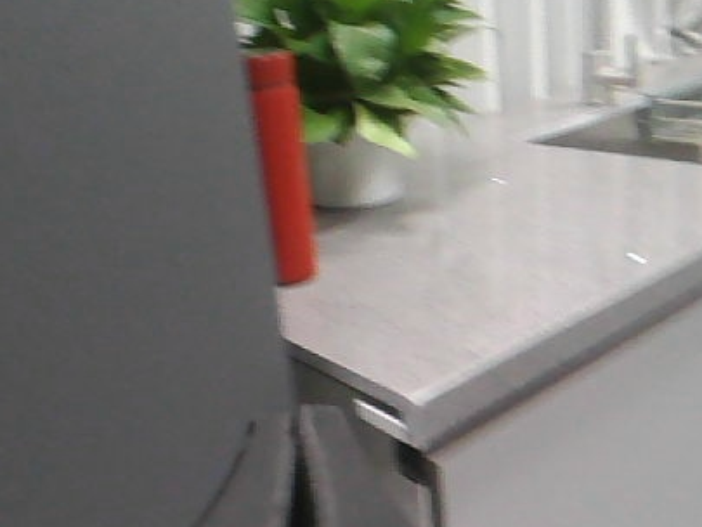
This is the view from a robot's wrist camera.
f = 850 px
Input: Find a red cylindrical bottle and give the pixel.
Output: (283, 169)
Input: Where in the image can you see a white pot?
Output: (356, 175)
